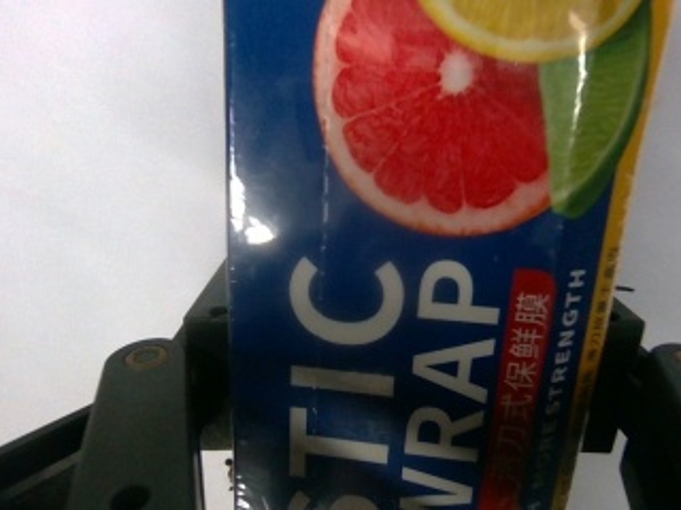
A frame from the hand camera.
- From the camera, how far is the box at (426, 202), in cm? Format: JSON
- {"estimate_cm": 6.2}
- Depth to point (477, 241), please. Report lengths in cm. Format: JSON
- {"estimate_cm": 6.3}
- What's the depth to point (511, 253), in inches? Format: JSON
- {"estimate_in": 2.5}
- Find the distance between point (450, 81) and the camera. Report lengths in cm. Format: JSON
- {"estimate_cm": 5.8}
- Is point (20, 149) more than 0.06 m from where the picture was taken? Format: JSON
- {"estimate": true}
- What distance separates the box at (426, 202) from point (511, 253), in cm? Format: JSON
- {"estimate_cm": 1.3}
